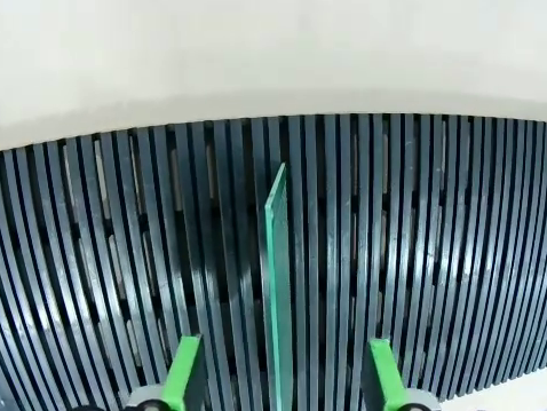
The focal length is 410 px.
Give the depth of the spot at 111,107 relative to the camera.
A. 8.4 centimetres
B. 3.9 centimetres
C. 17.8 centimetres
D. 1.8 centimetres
C.
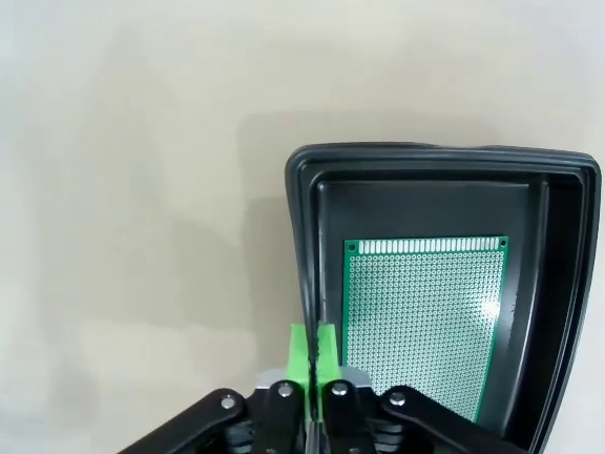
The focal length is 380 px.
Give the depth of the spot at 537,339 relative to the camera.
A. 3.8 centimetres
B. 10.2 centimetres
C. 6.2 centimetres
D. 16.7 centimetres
D.
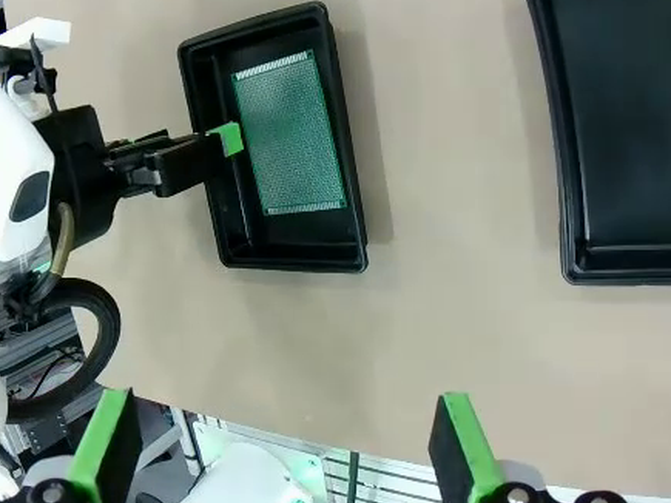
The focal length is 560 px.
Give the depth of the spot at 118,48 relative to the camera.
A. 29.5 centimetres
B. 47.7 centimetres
B.
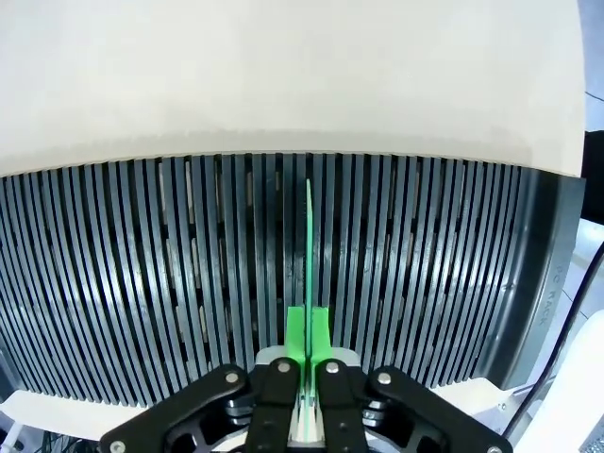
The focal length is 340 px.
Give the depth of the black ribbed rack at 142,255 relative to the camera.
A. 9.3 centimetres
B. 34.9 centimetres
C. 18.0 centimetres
C.
